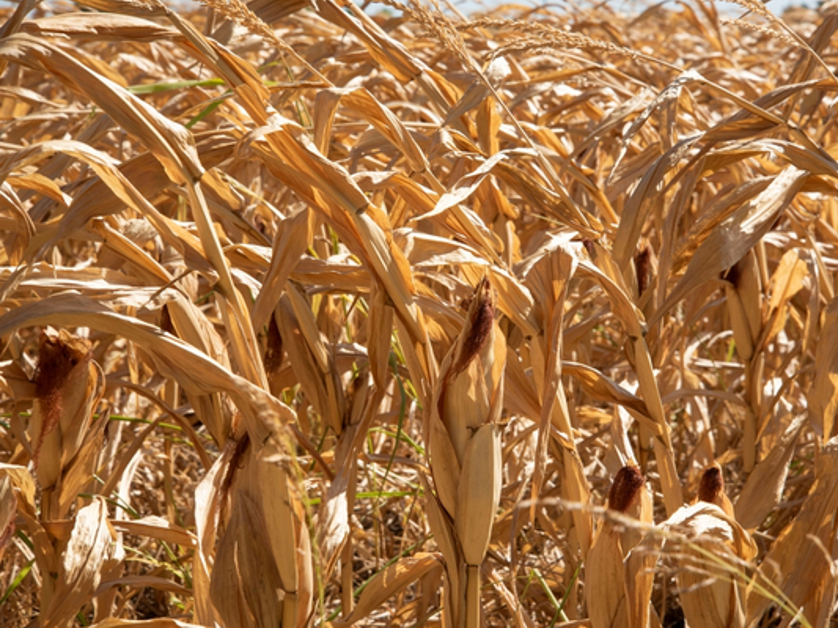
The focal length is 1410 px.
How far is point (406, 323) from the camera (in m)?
1.486
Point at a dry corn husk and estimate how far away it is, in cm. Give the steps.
Position in the image: (65, 419)
Edge pixels: (57, 518), (68, 332)
Size in the image = sqrt((68 - 57)**2 + (518 - 332)**2) = 186 px
Real size ~ 22.0 cm
Distance = focal length * real size / size in the image = 1410 * 22.0 / 186 = 166.8 cm
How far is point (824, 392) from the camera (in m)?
1.546
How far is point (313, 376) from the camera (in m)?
1.722
